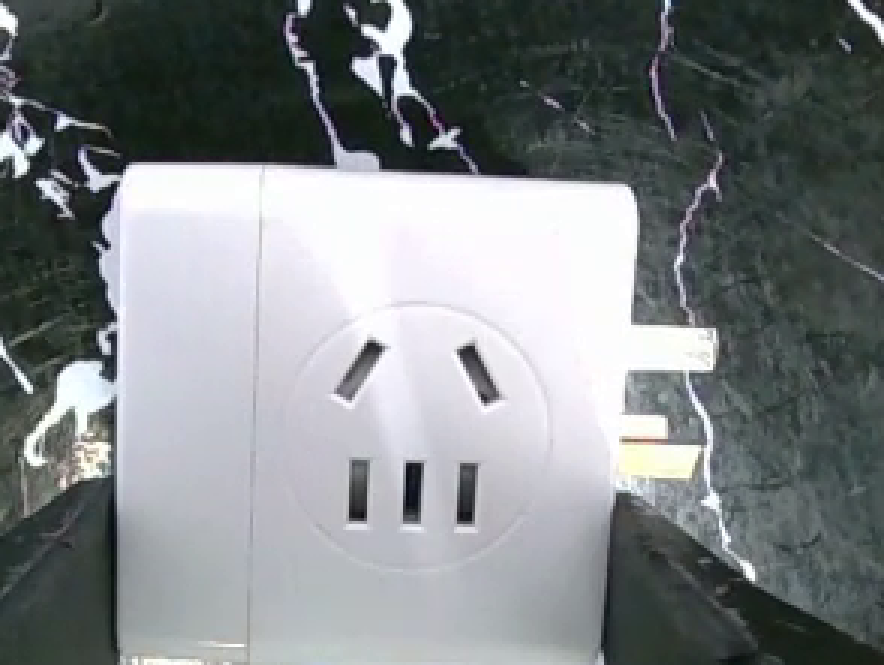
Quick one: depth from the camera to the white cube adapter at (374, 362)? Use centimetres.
around 13.3 centimetres

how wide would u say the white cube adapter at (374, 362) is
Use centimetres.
around 5.8 centimetres

